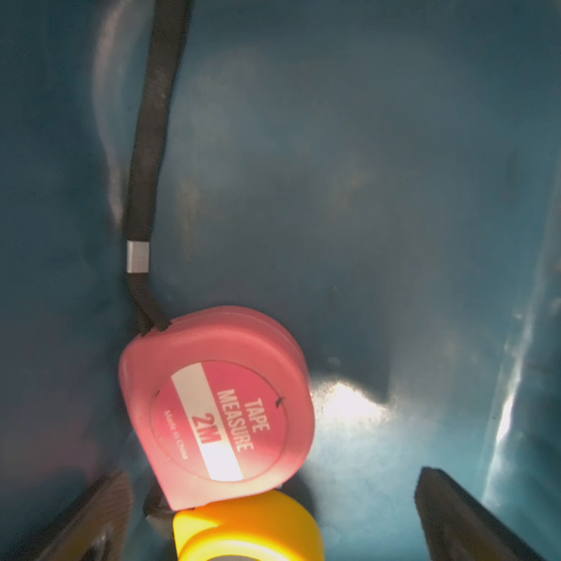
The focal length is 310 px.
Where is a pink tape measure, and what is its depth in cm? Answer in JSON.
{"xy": [216, 407], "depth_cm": 10.5}
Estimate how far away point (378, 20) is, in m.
0.083
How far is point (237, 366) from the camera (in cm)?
10.1
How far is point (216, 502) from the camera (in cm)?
12.3
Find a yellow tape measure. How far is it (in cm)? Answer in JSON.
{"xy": [246, 530], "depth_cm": 11.7}
